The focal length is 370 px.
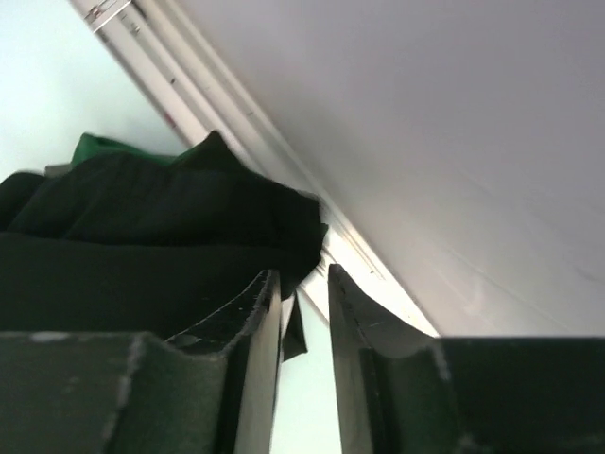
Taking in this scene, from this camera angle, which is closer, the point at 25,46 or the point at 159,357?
the point at 159,357

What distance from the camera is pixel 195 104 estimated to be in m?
0.401

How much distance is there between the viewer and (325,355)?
15.28 inches

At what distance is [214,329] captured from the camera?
0.273ft

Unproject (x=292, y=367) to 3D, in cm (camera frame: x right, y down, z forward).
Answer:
(-1.4, 14.8, 38.7)

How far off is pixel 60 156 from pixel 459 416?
45.9 cm

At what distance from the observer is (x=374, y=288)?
0.407 metres

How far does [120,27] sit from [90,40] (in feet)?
0.114

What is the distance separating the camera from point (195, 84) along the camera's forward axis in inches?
15.98

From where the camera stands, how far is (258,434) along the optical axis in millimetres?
75

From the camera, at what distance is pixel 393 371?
4.3 cm

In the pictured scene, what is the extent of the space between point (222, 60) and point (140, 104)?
102mm

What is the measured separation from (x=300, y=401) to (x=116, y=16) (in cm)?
46.2

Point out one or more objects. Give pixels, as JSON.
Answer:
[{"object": "black t-shirt", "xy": [142, 256]}]

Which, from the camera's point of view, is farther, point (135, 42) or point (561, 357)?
point (135, 42)

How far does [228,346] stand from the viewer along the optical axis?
0.231 feet

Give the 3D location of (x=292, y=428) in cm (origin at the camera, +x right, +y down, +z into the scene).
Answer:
(-1.4, 21.2, 38.5)

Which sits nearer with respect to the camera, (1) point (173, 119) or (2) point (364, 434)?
(2) point (364, 434)
